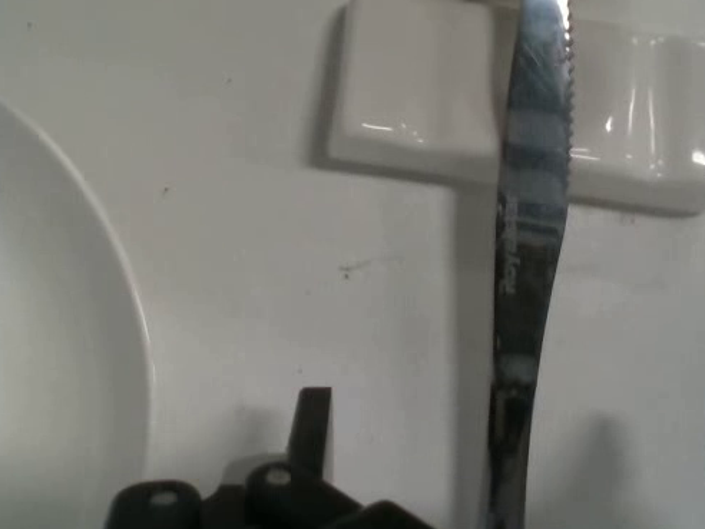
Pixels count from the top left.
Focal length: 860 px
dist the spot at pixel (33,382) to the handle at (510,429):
11 cm
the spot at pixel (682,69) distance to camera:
22 cm
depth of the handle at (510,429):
21 cm
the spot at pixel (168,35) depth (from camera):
23 cm
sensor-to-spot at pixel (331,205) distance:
23 cm
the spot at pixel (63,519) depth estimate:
20 cm
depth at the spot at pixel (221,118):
23 cm
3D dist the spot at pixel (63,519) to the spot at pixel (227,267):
7 cm
